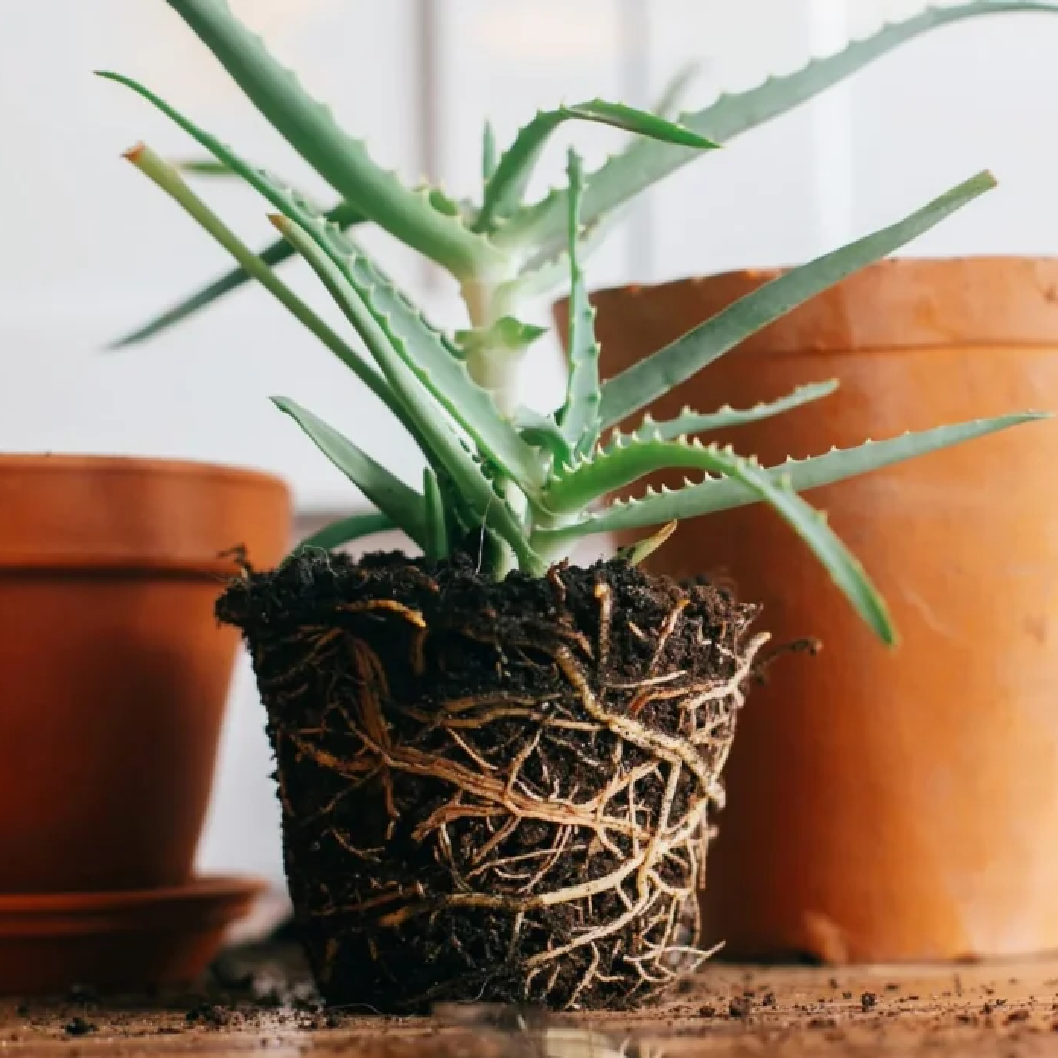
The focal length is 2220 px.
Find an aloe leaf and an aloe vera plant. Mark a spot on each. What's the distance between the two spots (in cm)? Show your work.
Aloe leaf: at (795, 475), depth ≈ 41.5 cm
Aloe vera plant: at (560, 448), depth ≈ 41.4 cm
Difference in the image plane ≈ 4.4 cm
Depth difference = 41.5 - 41.4 = 0.1 cm
Distance = sqrt(difference in the image plane^2 + depth difference^2) = sqrt(4.4^2 + 0.1^2) = 4.4 cm
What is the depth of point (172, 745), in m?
0.508
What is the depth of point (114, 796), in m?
0.500
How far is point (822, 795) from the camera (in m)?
0.499
